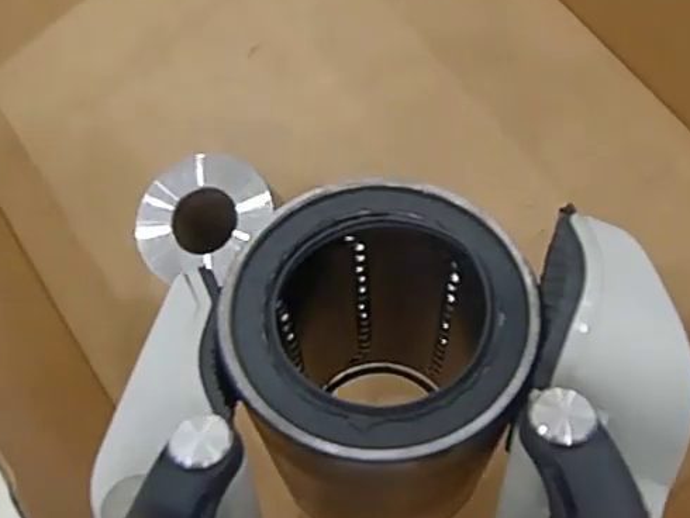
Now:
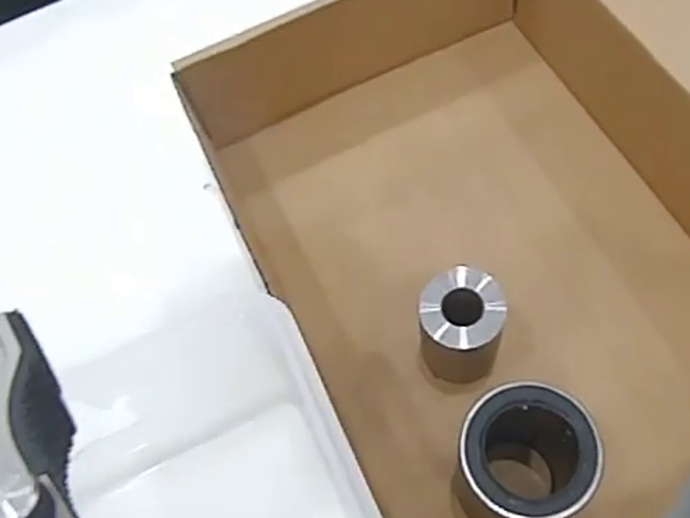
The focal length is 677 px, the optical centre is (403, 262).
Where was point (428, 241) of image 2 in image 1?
[204, 115]
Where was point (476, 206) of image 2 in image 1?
[270, 47]
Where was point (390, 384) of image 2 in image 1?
hidden
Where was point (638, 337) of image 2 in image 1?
[524, 203]
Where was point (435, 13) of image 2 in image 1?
out of view
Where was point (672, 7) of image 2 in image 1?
out of view
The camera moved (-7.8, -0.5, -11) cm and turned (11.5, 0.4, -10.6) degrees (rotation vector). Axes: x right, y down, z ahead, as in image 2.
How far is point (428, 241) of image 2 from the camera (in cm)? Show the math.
Match in image 1: (204, 115)
Lens distortion: small
Corrected for the turn = (204, 115) rotated by (-11.5, -0.4, 10.6) degrees = (222, 219)
Parallax in x = 222 − 428 = -206 px
Pixels from centre = 222 − 403 = -181 px
Depth = (focal length × move right − pixels from centre × move ahead) ÷ parallax = (677 × (-7.8) − (-181) × (-11)) ÷ (-206) = (-5280.6 − 1991) ÷ (-206) = -7271.6 ÷ (-206) = 35.3 cm
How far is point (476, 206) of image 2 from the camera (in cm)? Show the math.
Match in image 1: (270, 47)
Lens distortion: small
Corrected for the turn = (270, 47) rotated by (-11.5, -0.4, 10.6) degrees = (299, 169)
Parallax in x = 299 − 476 = -177 px
Pixels from centre = 299 − 403 = -104 px
Depth = (focal length × move right − pixels from centre × move ahead) ÷ parallax = (677 × (-7.8) − (-104) × (-11)) ÷ (-177) = (-5280.6 − 1144) ÷ (-177) = -6424.6 ÷ (-177) = 36.3 cm
